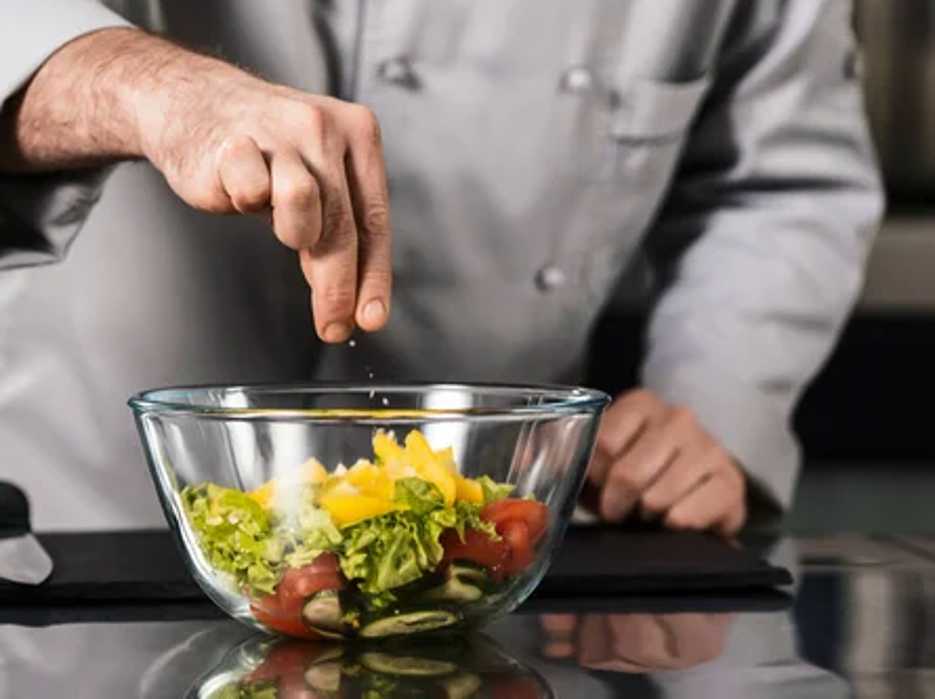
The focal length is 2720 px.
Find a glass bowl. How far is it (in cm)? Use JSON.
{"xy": [366, 498], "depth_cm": 114.2}
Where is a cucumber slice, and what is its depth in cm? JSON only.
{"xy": [408, 624], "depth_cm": 118.0}
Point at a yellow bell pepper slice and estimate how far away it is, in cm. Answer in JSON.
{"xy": [429, 467], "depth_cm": 115.6}
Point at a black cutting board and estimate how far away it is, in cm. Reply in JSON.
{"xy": [566, 578], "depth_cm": 136.6}
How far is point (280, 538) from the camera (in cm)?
116.1
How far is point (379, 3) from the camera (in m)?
1.739
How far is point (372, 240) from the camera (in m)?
1.231
